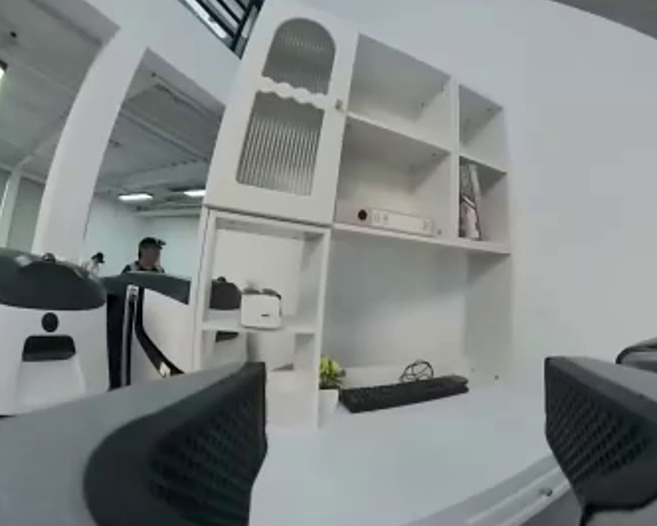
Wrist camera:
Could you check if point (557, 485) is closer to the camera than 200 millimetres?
No
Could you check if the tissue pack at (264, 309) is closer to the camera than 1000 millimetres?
Yes
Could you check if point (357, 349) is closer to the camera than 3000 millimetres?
Yes
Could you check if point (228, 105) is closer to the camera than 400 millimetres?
No
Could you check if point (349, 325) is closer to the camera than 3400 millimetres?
Yes
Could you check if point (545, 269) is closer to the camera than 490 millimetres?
No
